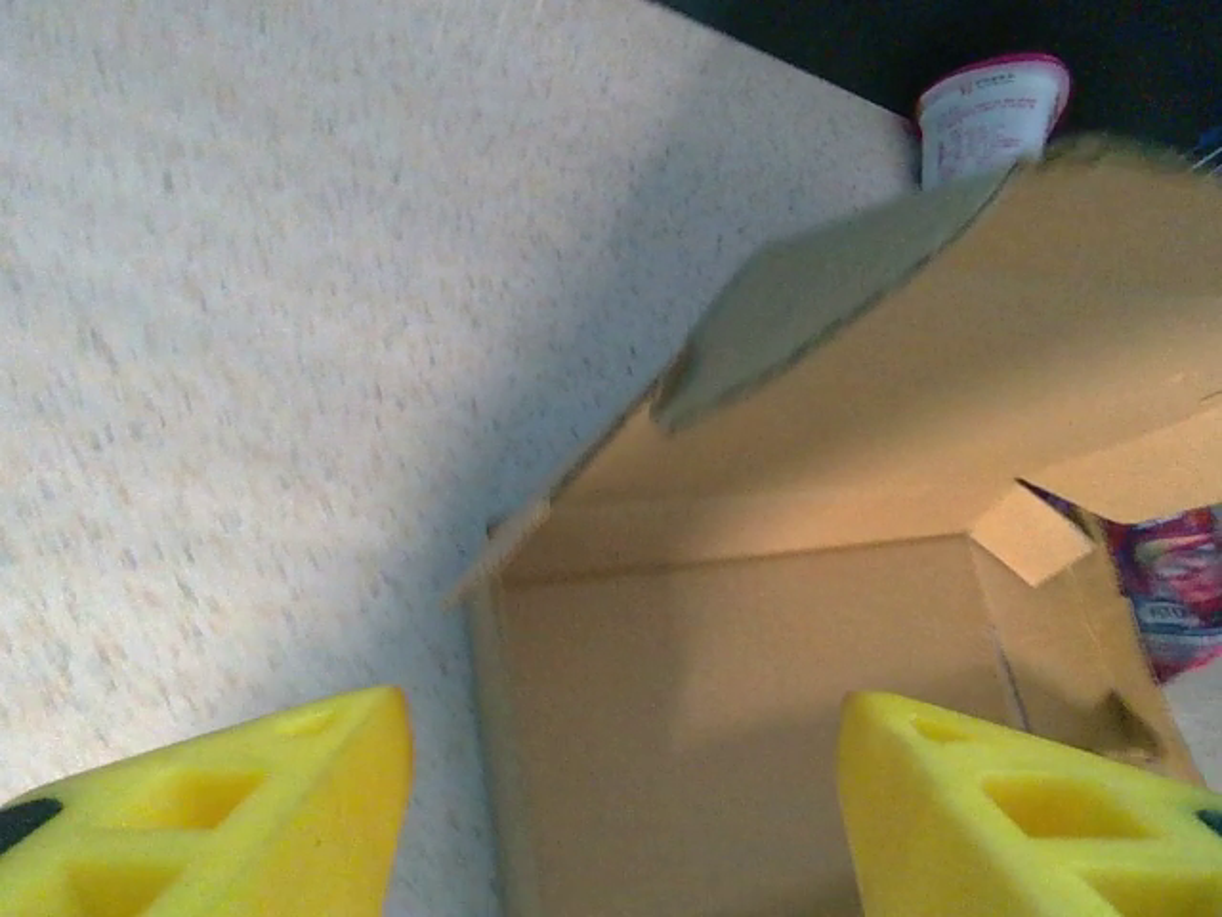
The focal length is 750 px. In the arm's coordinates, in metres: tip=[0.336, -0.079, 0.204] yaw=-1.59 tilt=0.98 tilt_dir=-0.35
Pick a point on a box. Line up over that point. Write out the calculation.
Box: at (804, 526)
Going straight down, the gripper lands at: (375, 771)
Error right in the picture ≈ 0.171 m
Error up in the picture ≈ 0.107 m
Picture right, in the arm's axes = (cos(yaw), sin(yaw)) = (cos(-1.59), sin(-1.59)) = (-0.019, -1.000)
Picture up, in the arm's axes = (-sin(yaw), cos(yaw)) = (1.000, -0.019)
Move = error right × picture right + error up × picture up = 0.171 × (-0.019, -1.000) + 0.107 × (1.000, -0.019) = (0.104, -0.173) m
New position = tip + move = (0.336, -0.079) + (0.104, -0.173) = (0.440, -0.252) m
Length of the move = √(0.104² + (-0.173)²) = 0.202 m
Already lined up (within 0.02 m)? 0.202 ≥ 0.02, so no
